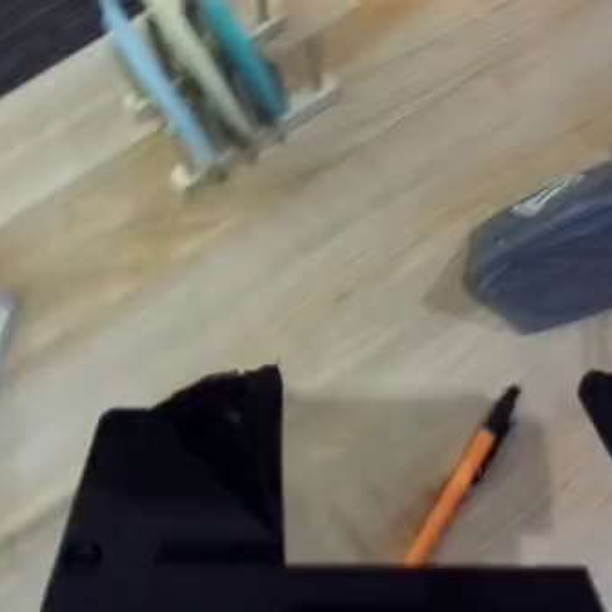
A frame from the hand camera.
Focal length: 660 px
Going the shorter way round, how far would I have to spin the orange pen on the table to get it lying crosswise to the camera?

57 deg

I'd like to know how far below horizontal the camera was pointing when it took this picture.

75 deg

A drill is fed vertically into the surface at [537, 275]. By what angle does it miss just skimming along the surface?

22 deg

